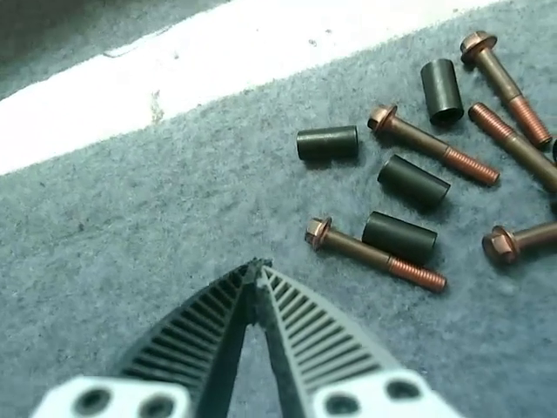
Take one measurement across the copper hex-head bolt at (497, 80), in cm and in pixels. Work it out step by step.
Real size ≈ 6.9 cm
Edges: (471, 34), (530, 140)
Size in the image = sqrt((530 - 471)^2 + (140 - 34)^2) = 121 px
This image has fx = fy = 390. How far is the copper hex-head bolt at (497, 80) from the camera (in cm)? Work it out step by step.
Depth = focal length * real size / size in the image = 390 * 6.9 / 121 = 22.2 cm
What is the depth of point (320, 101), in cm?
24.8
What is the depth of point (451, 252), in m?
0.201
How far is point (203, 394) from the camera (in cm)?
7.7
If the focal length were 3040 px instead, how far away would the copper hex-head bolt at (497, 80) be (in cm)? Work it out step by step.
Depth = focal length * real size / size in the image = 3040 * 6.9 / 121 = 173.4 cm
